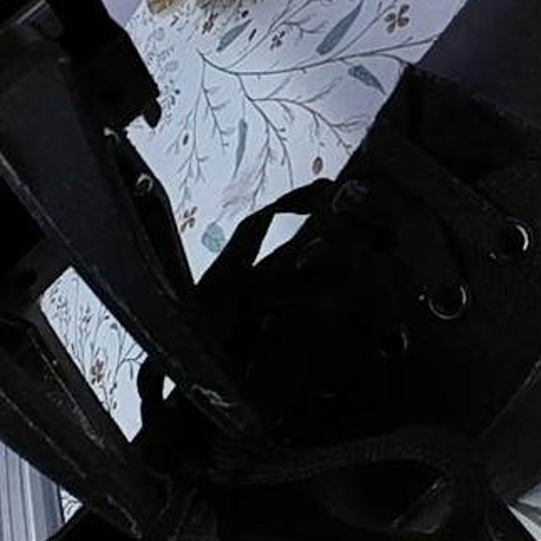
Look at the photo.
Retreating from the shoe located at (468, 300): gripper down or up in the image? Down
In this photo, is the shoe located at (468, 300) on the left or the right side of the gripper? Right
